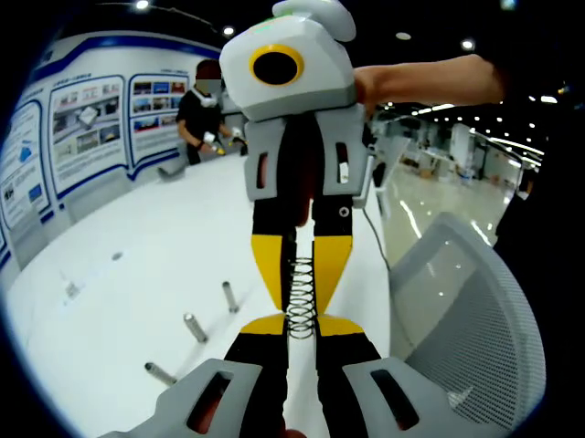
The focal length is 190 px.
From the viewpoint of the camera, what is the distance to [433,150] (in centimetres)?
446.7

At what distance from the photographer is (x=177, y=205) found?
0.590m

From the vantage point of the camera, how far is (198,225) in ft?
1.556

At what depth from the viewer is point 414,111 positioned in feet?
15.086

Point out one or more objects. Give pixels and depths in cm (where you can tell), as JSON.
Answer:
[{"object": "person", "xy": [199, 109], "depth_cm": 109.1}, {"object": "spring", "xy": [302, 290]}, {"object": "mesh-backed chair", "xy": [465, 310]}]

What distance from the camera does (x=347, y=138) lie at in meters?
0.104

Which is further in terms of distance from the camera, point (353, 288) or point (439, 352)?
point (353, 288)

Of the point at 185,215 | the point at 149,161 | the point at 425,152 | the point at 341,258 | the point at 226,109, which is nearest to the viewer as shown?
the point at 341,258

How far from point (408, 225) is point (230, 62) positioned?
2.436m

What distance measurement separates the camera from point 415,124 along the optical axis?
467.5 cm

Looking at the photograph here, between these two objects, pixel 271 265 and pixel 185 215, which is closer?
pixel 271 265

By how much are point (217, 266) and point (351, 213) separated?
12.37 inches

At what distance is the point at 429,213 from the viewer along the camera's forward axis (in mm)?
2365

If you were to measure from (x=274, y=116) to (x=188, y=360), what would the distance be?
284mm

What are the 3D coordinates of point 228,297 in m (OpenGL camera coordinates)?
(-0.093, -0.101, -0.240)

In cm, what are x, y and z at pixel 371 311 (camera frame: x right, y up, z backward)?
(11.6, -13.6, -26.1)

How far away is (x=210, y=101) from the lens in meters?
1.114

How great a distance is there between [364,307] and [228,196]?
0.570 metres
